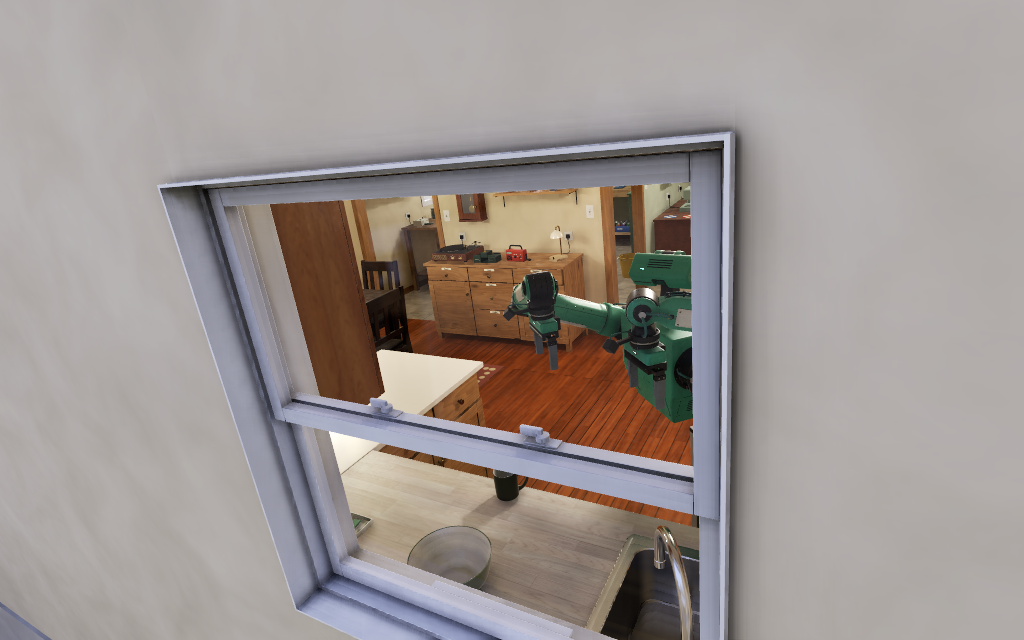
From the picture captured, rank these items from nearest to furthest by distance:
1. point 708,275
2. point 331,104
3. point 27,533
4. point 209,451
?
point 708,275
point 331,104
point 209,451
point 27,533

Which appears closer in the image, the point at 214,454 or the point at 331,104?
the point at 331,104

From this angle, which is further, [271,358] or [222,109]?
[271,358]

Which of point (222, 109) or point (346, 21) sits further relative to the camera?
point (222, 109)

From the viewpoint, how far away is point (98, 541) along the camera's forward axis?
1843mm

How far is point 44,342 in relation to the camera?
1.477 meters

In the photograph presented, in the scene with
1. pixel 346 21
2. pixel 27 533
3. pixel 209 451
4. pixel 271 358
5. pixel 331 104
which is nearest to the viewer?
pixel 346 21

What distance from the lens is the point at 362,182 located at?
817 mm

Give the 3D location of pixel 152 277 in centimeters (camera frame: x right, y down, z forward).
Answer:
(-70.5, -8.3, 110.6)

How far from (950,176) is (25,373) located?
2126 mm

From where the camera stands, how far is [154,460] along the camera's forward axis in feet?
4.614

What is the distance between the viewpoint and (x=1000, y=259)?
46.3 centimetres

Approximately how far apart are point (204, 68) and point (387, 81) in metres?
0.344

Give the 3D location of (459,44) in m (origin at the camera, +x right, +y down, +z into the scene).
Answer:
(-0.058, -0.305, 0.624)

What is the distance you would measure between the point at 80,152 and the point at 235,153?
0.453 meters

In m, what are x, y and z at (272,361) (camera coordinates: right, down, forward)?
(-0.467, 0.081, 1.099)

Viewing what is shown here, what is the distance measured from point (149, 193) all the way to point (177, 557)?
1079mm

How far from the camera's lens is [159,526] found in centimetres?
154.4

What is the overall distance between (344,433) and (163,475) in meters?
0.688

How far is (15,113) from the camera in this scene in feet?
3.726

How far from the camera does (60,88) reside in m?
1.028

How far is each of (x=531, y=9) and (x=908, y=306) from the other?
1.502 feet

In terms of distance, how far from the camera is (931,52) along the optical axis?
1.437 ft
